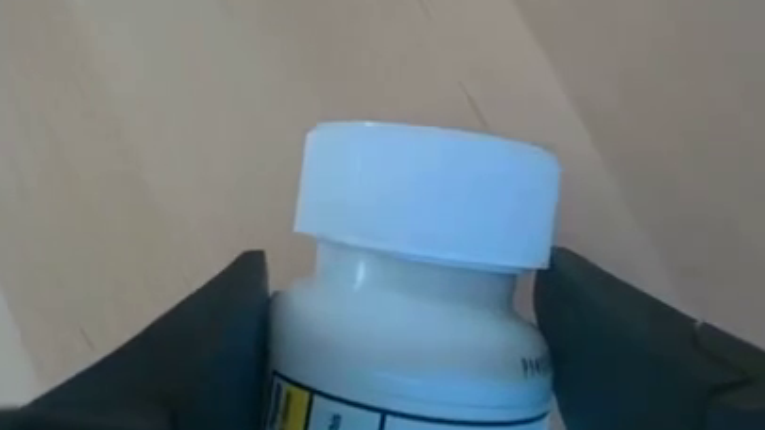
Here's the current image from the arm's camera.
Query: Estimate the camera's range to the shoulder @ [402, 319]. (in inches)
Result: 3.3 in
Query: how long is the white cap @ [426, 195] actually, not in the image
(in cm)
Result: 4.0 cm
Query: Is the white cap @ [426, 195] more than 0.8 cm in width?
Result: Yes
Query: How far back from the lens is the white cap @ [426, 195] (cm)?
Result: 8.5 cm
